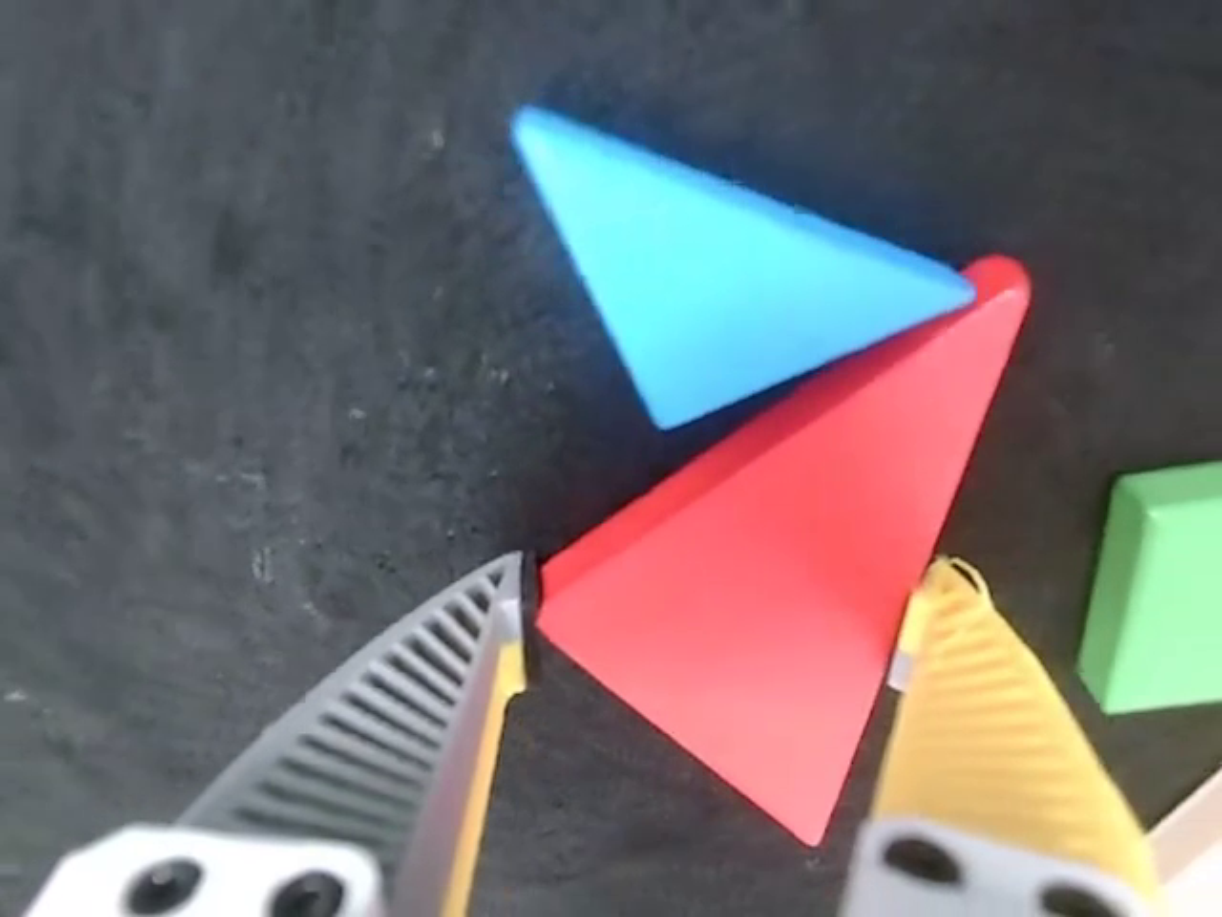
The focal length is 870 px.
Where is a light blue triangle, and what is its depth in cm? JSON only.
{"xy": [724, 287], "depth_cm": 8.2}
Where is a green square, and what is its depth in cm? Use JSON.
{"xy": [1158, 593], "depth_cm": 10.2}
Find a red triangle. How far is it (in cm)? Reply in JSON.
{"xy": [766, 572], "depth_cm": 10.2}
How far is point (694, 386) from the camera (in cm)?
8.8
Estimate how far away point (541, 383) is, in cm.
9.4
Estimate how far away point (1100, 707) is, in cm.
12.4
